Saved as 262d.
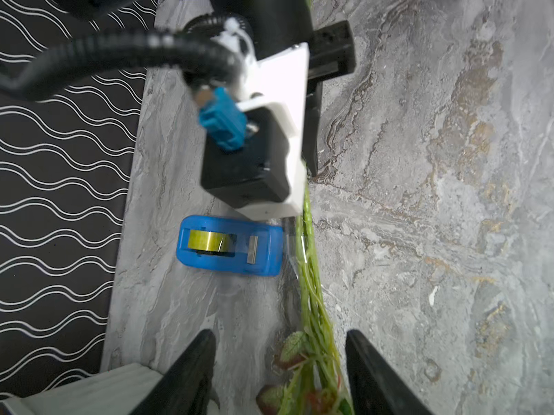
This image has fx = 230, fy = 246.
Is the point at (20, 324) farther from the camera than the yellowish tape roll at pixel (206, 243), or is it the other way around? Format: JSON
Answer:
{"value": "point at (20, 324)"}
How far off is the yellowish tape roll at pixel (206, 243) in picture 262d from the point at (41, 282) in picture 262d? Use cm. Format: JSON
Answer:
{"value_cm": 29.7}
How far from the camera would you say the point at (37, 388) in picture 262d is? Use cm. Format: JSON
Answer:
{"value_cm": 34.8}
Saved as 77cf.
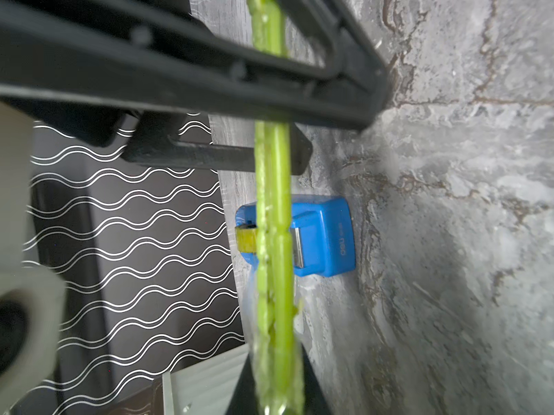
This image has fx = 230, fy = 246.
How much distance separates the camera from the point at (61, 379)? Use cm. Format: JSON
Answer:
{"value_cm": 37.3}
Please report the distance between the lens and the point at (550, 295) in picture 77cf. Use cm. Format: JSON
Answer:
{"value_cm": 8.4}
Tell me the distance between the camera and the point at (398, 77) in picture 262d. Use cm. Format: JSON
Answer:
{"value_cm": 21.2}
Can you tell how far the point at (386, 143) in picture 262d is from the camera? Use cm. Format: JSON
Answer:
{"value_cm": 21.2}
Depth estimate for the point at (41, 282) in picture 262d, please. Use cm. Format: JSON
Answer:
{"value_cm": 34.7}
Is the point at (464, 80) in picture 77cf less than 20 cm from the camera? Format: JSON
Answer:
{"value": true}
